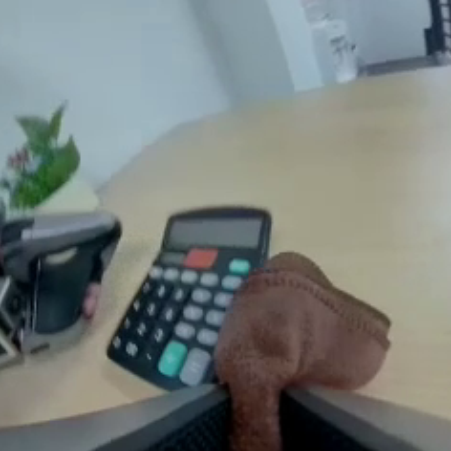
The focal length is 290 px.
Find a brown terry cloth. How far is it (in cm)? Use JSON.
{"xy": [295, 329], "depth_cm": 11.1}
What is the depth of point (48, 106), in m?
0.546
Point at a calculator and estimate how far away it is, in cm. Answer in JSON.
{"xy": [163, 341], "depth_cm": 19.4}
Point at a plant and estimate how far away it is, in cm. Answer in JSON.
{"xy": [41, 167], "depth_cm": 42.8}
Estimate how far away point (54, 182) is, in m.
0.455
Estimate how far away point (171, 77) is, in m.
0.884
